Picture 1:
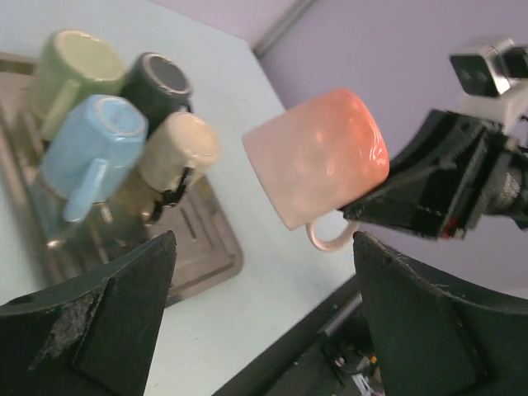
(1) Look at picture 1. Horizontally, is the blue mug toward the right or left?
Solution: left
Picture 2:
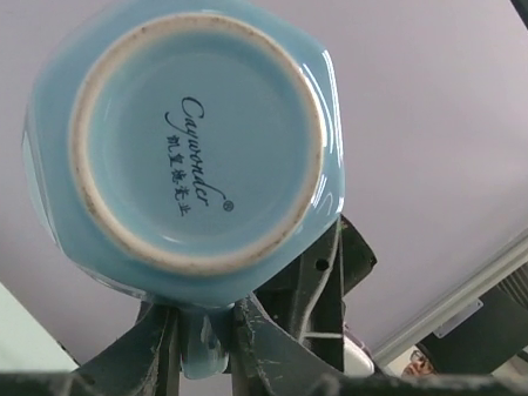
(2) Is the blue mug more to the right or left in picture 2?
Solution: left
